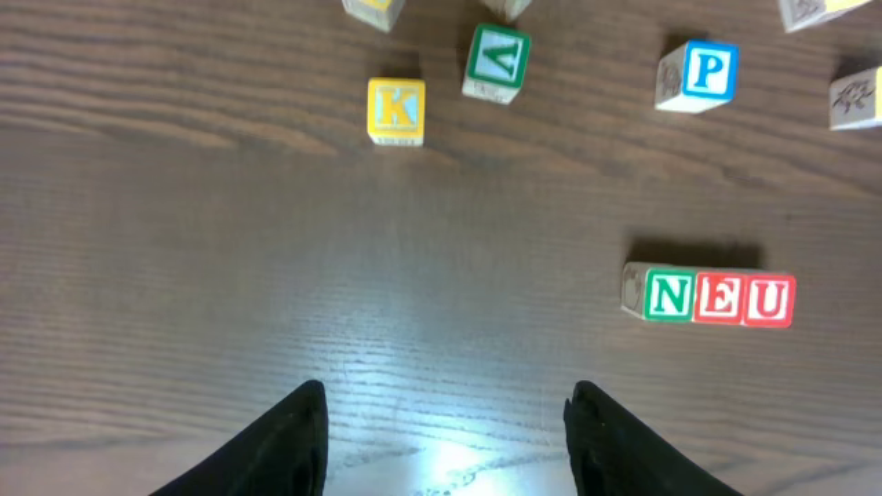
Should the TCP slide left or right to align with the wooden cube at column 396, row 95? Left
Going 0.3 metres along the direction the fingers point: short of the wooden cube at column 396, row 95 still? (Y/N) N
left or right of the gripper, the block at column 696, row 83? Right
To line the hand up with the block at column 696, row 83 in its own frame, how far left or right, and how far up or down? 6 inches right / 2 inches up
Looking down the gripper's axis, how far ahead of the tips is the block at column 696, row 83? 8 inches
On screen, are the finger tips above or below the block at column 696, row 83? Below
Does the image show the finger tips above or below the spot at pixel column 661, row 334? Below
